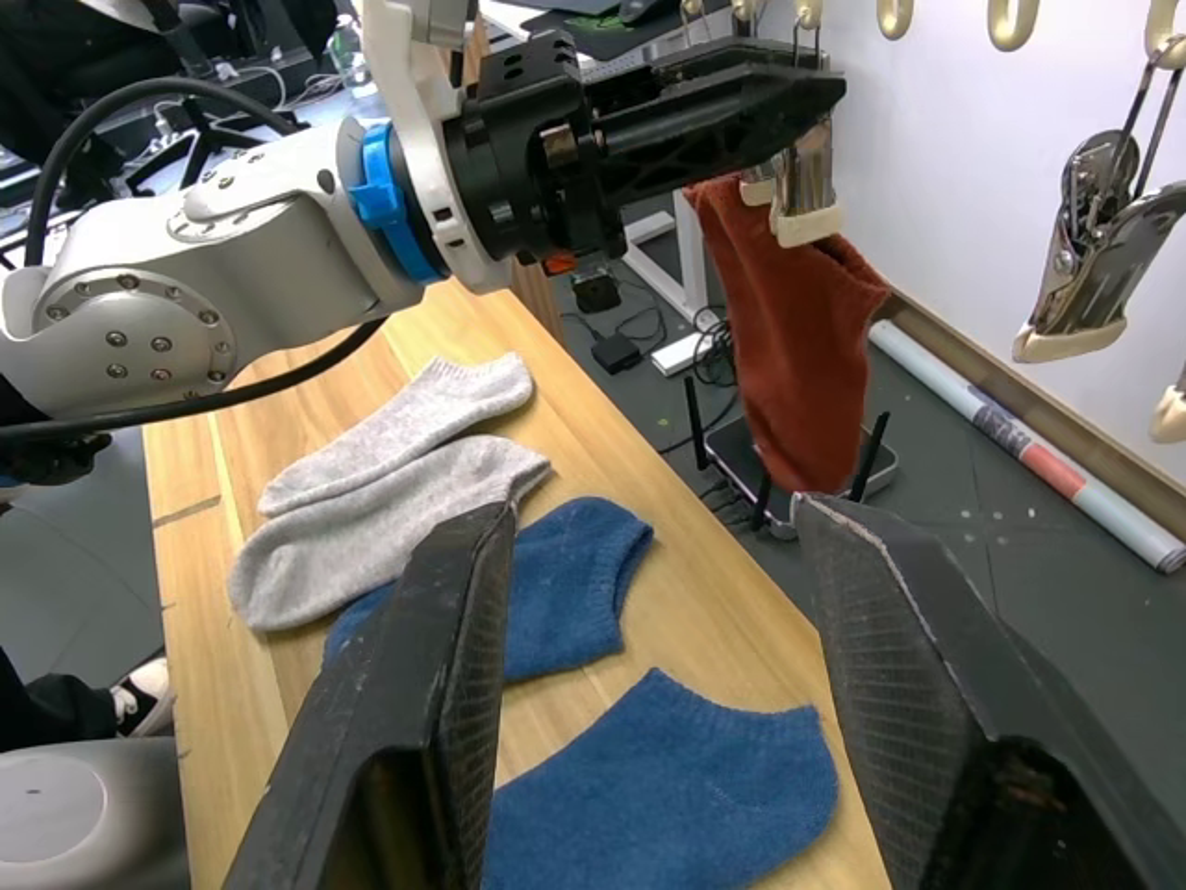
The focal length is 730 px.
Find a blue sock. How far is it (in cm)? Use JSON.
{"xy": [686, 792], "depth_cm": 29.3}
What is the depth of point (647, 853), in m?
0.279
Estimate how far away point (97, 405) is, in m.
0.237
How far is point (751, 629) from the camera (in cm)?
34.4
